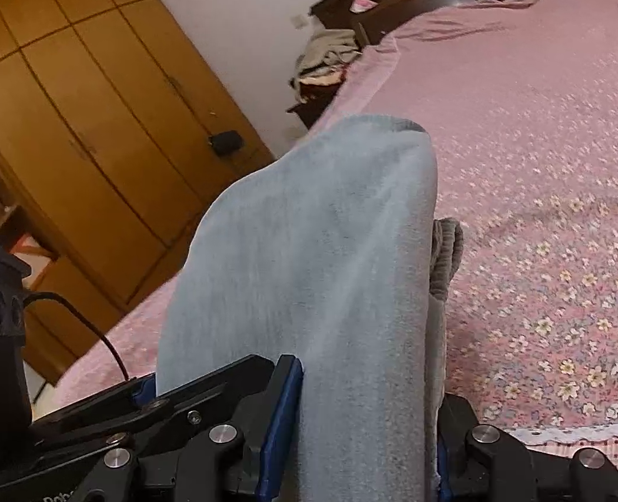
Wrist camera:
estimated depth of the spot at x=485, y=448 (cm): 6.4
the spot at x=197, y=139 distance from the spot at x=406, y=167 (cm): 227.1
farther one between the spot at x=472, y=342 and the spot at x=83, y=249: spot at x=83, y=249
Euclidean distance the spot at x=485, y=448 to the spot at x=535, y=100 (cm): 47.1
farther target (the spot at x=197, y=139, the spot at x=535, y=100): spot at x=197, y=139
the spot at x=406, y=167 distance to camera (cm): 13.7
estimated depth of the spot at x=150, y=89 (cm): 194.3
